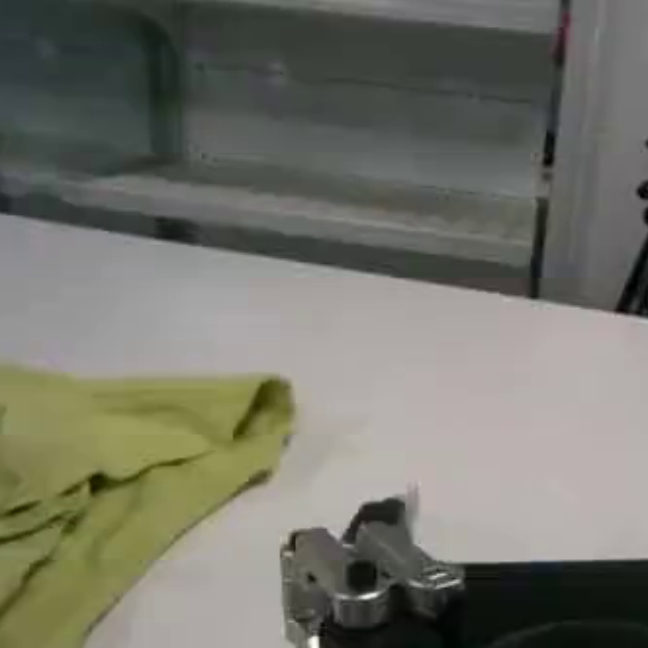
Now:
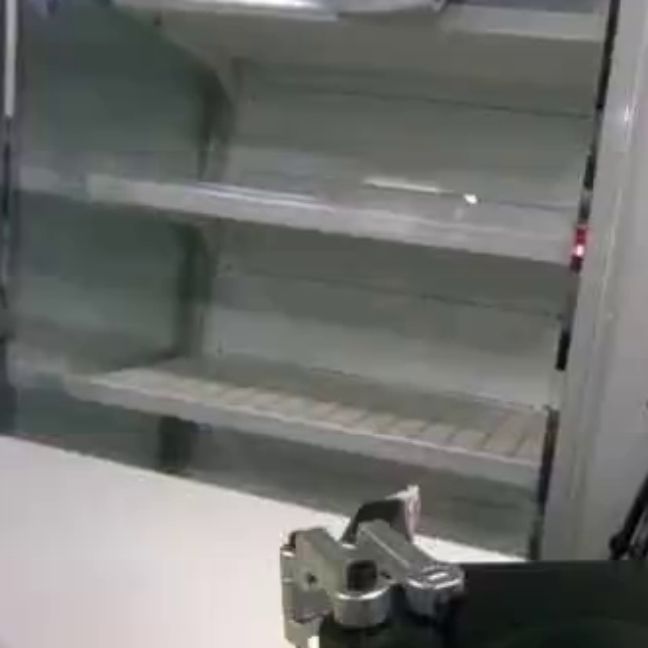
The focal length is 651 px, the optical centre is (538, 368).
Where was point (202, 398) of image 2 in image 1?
[196, 198]
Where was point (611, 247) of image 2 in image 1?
[599, 24]
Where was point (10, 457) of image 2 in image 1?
[34, 233]
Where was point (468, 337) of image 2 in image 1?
[455, 130]
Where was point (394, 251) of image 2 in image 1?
[371, 38]
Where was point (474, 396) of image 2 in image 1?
[465, 191]
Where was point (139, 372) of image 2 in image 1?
[128, 179]
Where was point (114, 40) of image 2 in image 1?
out of view
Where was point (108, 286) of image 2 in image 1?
[77, 87]
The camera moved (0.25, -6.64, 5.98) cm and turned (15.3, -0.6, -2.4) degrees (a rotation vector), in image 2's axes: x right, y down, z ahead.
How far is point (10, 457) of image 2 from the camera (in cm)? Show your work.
In image 1: (34, 233)
Lens distortion: too large to triangulate
Depth by eye: about 62.9 cm
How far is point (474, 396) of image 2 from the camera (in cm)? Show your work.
In image 1: (465, 191)
Lens distortion: small
Corrected for the turn = (465, 191) rotated by (-15.3, 0.6, 2.4) degrees = (478, 366)
Parallax in y = 366 - 396 = -30 px
Pixels from centre = 366 - 368 = -2 px
Depth = (focal length * move down - pixels from centre * move ahead) / parallax = (651 * (-6.64) - (-2) * 5.98) / (-30) = (-4322.64 - (-11.96)) / (-30) = -4310.68 / (-30) = 143.7 cm
